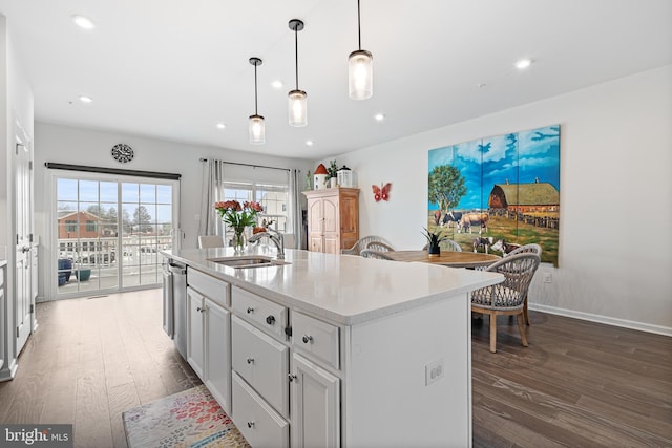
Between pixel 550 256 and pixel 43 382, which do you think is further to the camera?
pixel 550 256

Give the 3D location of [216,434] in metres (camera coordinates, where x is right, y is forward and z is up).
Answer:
(-0.64, 1.74, -1.13)

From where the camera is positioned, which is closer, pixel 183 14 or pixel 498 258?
pixel 183 14

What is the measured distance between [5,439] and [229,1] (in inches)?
110

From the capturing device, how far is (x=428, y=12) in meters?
2.24

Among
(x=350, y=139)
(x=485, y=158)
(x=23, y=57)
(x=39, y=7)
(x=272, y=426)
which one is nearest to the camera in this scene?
(x=272, y=426)

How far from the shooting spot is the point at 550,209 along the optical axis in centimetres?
380

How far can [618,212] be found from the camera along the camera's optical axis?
11.0ft

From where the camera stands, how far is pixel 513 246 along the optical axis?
4.10 metres

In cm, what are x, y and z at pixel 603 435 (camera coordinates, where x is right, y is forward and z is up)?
(139, 169, -110)

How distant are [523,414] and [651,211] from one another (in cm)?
268

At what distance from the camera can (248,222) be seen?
9.45 ft

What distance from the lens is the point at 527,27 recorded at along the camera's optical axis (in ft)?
7.92

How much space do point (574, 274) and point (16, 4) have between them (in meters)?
5.49

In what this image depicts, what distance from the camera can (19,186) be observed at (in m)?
2.84

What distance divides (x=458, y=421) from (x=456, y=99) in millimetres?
3470

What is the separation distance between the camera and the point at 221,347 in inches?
70.3

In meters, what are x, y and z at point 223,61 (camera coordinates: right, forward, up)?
(-1.01, 2.91, 1.46)

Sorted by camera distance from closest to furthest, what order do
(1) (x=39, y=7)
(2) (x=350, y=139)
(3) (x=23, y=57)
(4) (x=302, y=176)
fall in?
(1) (x=39, y=7) → (3) (x=23, y=57) → (2) (x=350, y=139) → (4) (x=302, y=176)

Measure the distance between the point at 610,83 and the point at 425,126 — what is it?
2.14 metres

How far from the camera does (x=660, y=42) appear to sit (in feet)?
8.70

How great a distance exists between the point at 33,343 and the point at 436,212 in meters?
4.97

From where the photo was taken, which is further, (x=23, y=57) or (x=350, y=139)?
(x=350, y=139)
